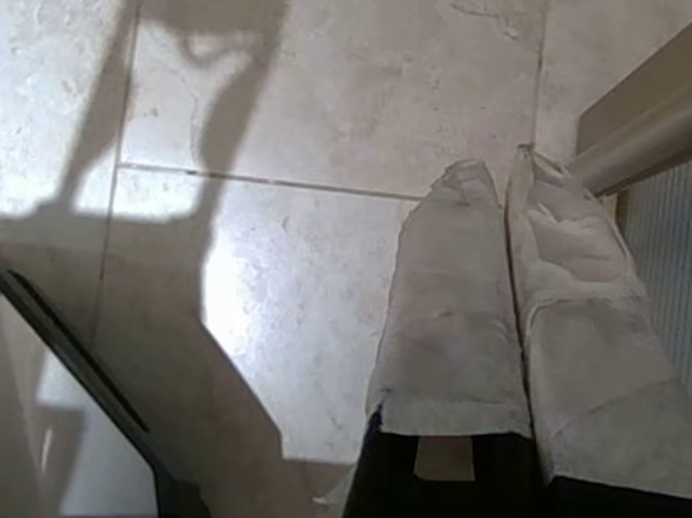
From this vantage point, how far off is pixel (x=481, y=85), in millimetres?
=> 778 mm, roughly.
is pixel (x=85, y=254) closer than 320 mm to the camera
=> No.
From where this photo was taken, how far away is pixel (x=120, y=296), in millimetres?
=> 771 mm from the camera.
